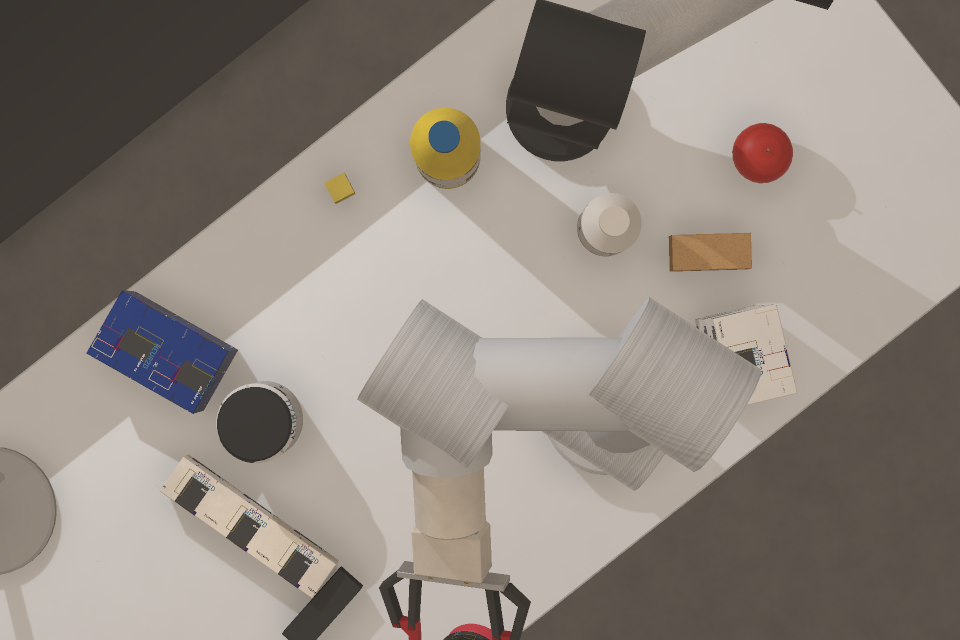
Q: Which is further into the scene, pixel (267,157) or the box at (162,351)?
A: pixel (267,157)
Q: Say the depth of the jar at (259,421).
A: ~1.88 m
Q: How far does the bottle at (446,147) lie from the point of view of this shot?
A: ~1.77 m
